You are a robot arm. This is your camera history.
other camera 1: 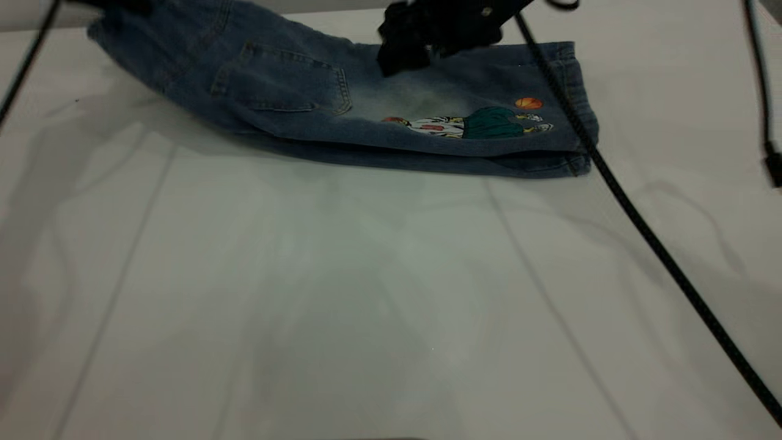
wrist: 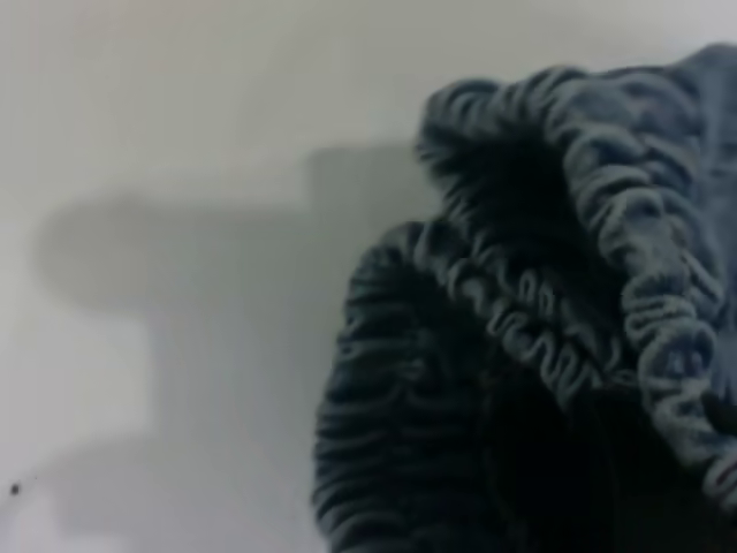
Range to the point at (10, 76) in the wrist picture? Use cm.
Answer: 18.2
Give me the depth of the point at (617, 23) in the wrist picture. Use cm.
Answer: 23.0
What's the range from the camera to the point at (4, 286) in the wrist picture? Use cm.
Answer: 17.4
